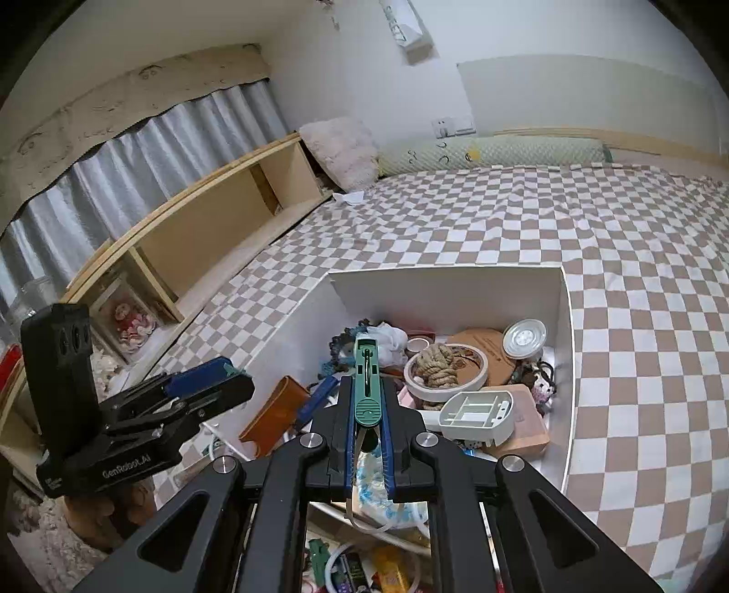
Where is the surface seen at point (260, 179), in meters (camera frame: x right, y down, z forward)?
(-0.454, -0.568, 1.037)

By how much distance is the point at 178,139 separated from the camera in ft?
2.416

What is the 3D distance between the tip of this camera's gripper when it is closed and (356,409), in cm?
3.5

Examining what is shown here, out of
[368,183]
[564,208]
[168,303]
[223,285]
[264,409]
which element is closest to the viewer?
[264,409]

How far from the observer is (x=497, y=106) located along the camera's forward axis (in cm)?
74.1

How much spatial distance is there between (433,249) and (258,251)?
21.76 inches

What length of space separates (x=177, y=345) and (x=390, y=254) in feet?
1.837

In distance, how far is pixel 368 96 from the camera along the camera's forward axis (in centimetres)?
92.9

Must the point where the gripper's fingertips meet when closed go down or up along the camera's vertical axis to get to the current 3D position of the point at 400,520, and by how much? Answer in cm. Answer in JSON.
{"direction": "down", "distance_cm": 12.4}

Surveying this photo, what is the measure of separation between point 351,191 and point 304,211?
0.605 ft

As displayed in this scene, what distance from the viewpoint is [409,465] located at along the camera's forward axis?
68mm

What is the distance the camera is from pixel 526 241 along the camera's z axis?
1.475 ft

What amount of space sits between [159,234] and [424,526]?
101.7 cm

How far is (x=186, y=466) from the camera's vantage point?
0.314 m

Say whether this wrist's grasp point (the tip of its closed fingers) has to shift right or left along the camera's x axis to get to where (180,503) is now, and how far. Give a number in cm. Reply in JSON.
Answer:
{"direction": "left", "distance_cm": 4.6}

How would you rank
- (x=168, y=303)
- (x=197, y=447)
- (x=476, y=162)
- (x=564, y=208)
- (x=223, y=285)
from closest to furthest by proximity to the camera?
(x=197, y=447) < (x=564, y=208) < (x=168, y=303) < (x=223, y=285) < (x=476, y=162)

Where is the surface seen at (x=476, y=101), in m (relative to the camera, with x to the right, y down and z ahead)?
(0.405, -0.789, 0.764)

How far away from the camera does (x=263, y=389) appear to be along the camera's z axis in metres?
0.305

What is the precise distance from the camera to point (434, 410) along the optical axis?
0.242 meters

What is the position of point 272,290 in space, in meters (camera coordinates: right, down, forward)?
(-0.225, -0.054, 0.637)

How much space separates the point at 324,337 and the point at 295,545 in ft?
1.155

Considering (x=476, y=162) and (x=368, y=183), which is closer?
(x=476, y=162)

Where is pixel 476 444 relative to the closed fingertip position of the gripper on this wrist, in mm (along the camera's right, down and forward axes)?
(87, 69, 69)

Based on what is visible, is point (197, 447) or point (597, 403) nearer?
point (597, 403)

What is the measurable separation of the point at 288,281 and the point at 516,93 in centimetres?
101.2

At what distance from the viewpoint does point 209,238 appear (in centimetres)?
88.9

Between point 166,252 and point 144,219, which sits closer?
point 144,219
